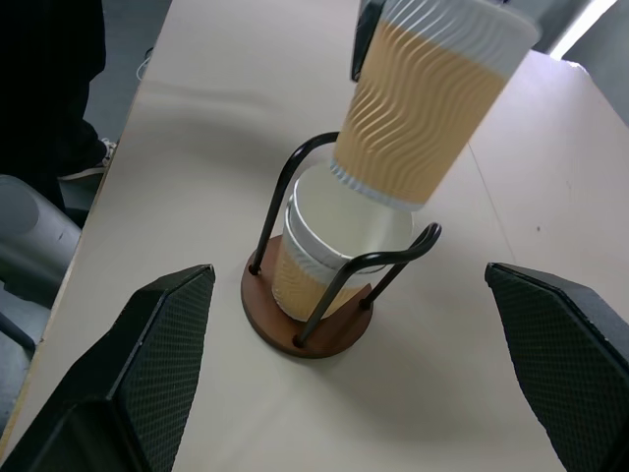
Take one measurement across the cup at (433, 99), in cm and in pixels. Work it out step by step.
Real size ≈ 5.5 cm
Edges: (366, 54), (475, 128)
Apparent size = √((475 - 366)² + (128 - 54)²) = 132 px
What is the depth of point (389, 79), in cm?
15.3
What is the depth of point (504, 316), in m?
0.095
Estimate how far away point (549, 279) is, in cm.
8.2
